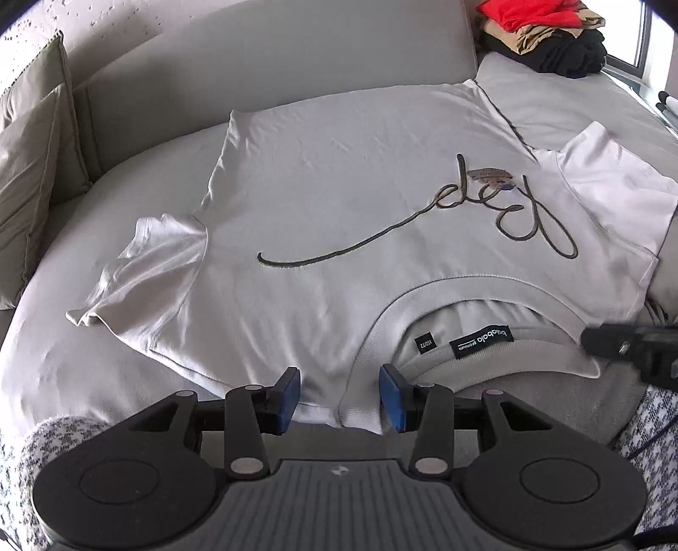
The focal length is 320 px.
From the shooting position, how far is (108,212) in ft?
1.189

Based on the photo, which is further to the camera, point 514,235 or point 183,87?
point 183,87

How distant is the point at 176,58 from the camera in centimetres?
41.0

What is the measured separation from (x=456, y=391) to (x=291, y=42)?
23.24 inches

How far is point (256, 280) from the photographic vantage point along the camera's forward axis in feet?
0.718

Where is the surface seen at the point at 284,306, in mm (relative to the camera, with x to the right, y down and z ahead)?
(-39, 4, 200)

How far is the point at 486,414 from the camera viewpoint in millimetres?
82

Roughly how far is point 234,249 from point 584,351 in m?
0.263

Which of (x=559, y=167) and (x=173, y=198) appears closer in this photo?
(x=559, y=167)

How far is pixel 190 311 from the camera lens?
0.200 metres

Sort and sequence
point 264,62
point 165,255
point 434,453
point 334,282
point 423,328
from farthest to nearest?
point 264,62, point 165,255, point 334,282, point 423,328, point 434,453

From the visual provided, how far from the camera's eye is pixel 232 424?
2.98 inches

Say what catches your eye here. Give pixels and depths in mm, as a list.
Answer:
- sofa [271,54]: 426 mm

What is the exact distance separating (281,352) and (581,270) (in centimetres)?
21.7

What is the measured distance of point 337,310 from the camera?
0.192 m

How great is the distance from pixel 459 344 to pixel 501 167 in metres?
0.235

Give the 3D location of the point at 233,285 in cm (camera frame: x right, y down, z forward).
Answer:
(-8.1, -1.1, 21.8)

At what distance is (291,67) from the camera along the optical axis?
17.38 inches
